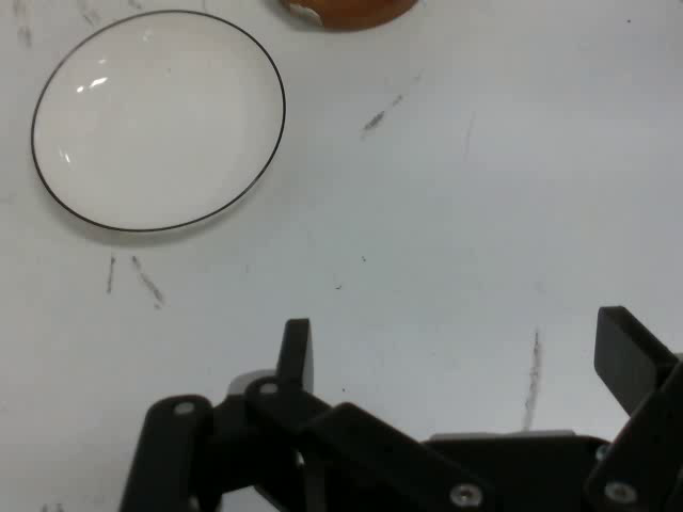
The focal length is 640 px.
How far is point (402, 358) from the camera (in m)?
0.413
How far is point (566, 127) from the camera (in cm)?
46.7
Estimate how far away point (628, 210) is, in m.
0.443
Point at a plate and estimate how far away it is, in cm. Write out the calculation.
Position in the image: (158, 120)
Endpoints: (32, 146), (283, 96)
Size in pixels = √((283 − 32)² + (146 − 96)²) = 256 px
Physical size ≈ 18.1 cm
Depth = focal length × physical size / size in pixels = 640 × 18.1 / 256 = 45.2 cm
